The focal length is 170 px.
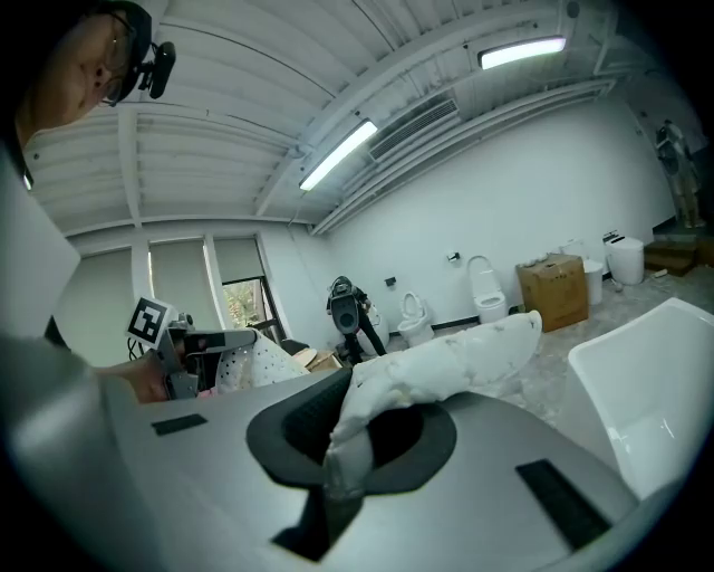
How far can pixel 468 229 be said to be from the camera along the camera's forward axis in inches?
89.29

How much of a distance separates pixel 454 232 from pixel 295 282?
2.83 m

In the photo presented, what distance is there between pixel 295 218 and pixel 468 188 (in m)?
3.03

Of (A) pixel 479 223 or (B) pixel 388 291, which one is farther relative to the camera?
(B) pixel 388 291

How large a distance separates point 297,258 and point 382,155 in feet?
7.46

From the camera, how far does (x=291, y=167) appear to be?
70.90 inches

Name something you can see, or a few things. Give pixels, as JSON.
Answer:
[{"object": "mat", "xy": [446, 359]}, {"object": "tub wall", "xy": [658, 379]}]

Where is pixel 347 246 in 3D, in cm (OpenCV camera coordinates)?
(-13.0, -73.1, 362.8)

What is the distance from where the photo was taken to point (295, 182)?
2.37 m

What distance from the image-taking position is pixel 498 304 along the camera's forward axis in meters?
1.56

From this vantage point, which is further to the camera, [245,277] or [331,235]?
[331,235]

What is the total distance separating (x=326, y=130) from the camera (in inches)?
56.57

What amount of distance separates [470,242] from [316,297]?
9.276 ft

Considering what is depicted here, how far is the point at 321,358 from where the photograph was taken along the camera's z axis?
56.91 inches

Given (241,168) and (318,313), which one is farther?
(318,313)

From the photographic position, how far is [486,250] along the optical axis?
2.15 metres

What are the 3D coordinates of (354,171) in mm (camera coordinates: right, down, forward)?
(13, -1857, 2615)

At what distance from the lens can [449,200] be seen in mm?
2343
